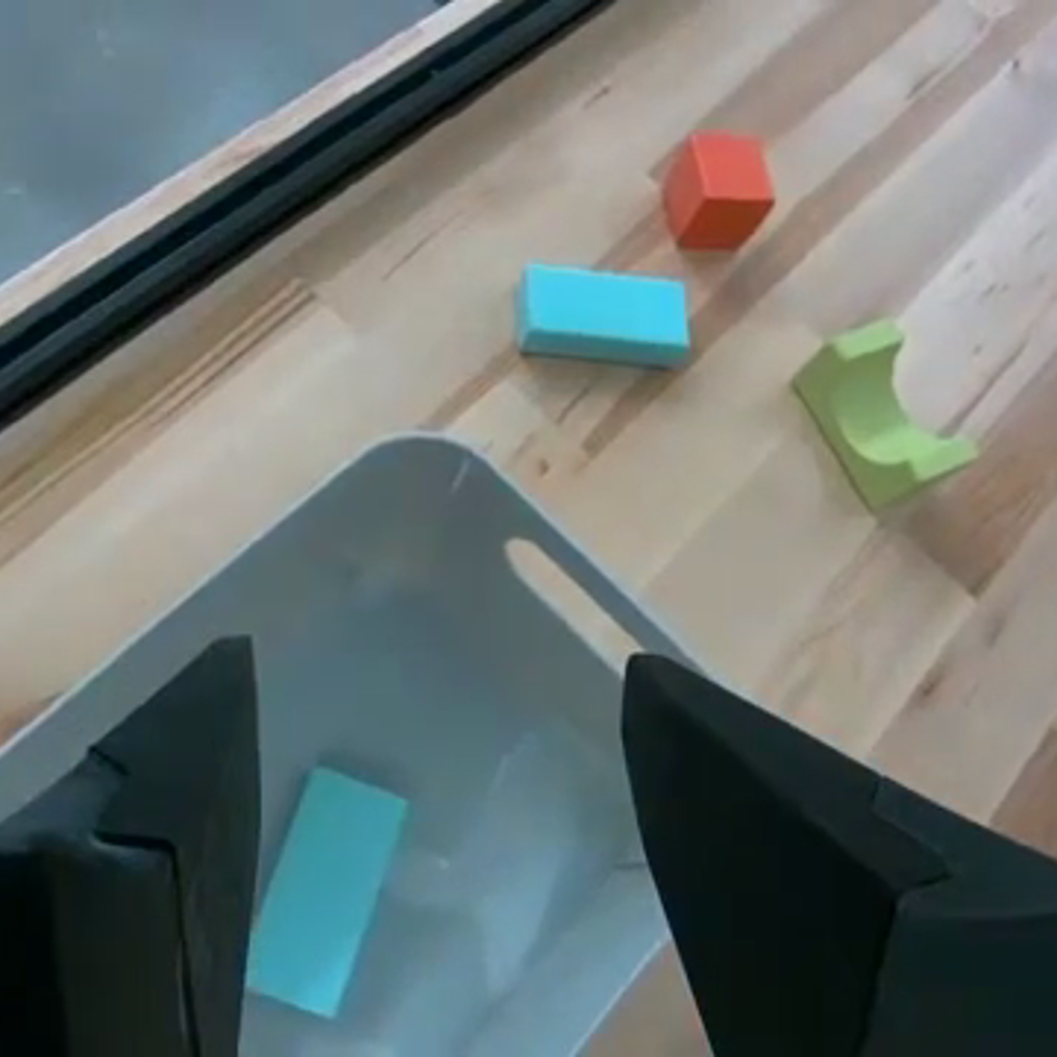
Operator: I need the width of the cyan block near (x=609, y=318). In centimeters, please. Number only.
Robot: 3.2
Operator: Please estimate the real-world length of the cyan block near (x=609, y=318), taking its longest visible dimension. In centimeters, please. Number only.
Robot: 6.3
